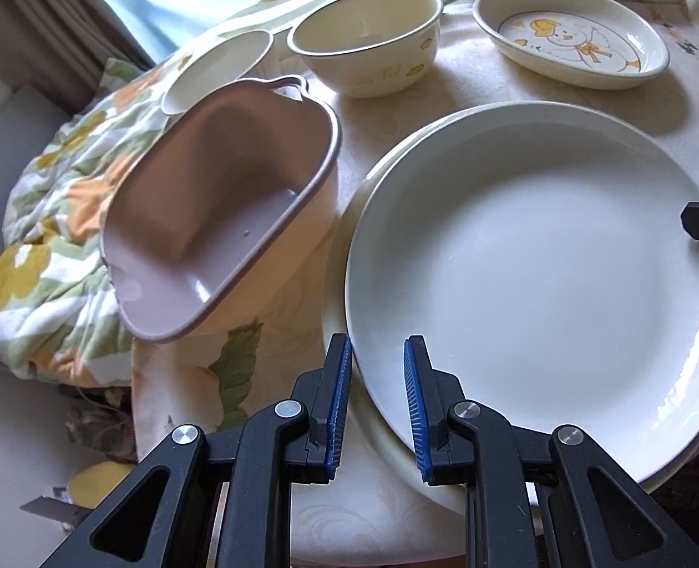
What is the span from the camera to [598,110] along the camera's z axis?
160mm

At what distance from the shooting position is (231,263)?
202mm

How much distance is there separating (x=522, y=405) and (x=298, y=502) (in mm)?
112

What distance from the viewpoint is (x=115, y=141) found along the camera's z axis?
68.0 centimetres

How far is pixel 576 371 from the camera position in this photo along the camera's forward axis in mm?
116

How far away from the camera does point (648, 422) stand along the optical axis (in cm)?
9.1

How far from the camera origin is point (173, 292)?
19.1cm

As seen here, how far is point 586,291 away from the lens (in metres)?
0.124

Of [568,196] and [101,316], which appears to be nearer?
[568,196]

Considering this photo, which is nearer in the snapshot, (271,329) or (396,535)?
(396,535)

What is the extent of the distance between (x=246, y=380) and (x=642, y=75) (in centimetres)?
31.5

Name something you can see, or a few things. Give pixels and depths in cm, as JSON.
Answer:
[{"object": "large round white ceramic plate", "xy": [538, 285], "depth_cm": 13.3}]

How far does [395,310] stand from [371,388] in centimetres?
3.4

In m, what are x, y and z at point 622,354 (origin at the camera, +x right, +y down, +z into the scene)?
(0.115, 0.033, 0.109)

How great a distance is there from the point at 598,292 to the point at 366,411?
0.366ft

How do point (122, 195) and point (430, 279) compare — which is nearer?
point (430, 279)

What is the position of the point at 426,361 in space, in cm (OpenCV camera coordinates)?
(2.3, 2.4, 10.0)

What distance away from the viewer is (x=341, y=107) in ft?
0.739
